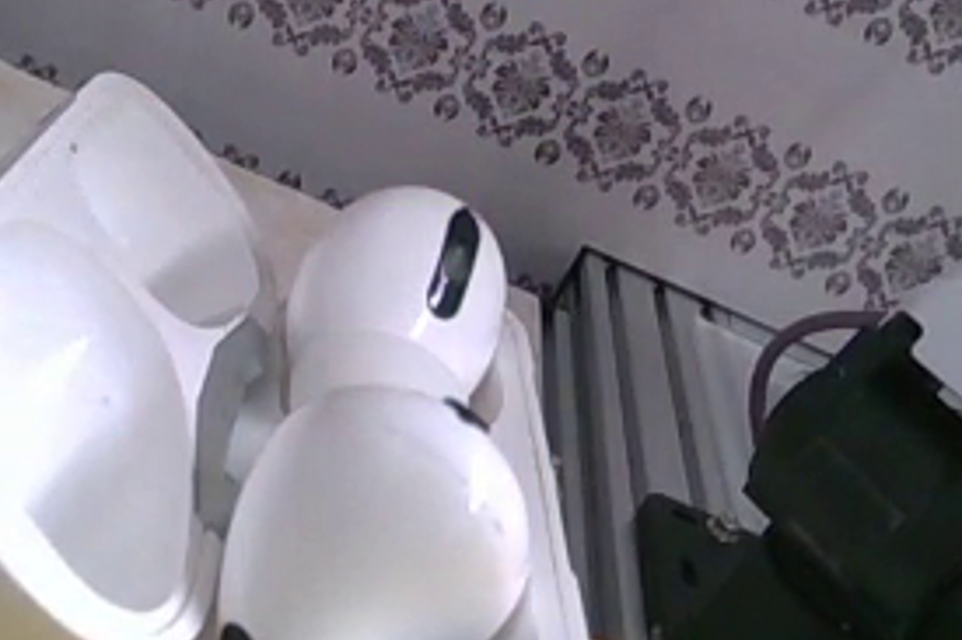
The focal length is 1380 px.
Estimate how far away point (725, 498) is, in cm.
60.5
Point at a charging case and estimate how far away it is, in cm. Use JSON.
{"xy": [29, 414], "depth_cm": 6.5}
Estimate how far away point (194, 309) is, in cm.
9.1
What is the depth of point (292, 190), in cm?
68.5
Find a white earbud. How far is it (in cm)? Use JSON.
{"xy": [379, 529], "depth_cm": 6.5}
